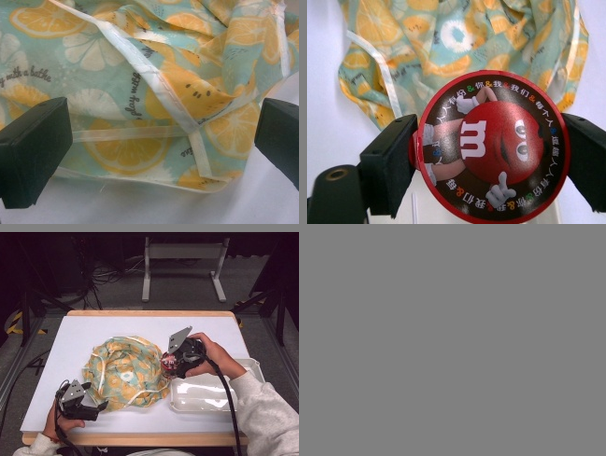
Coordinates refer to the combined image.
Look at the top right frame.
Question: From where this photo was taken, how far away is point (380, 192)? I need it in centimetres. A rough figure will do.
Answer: 7 cm

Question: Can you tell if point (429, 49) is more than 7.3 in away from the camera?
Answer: Yes

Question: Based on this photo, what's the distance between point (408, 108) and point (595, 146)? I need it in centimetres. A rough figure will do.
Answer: 16 cm

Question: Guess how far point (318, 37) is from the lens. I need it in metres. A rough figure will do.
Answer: 0.23 m

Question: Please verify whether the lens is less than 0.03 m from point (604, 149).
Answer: No

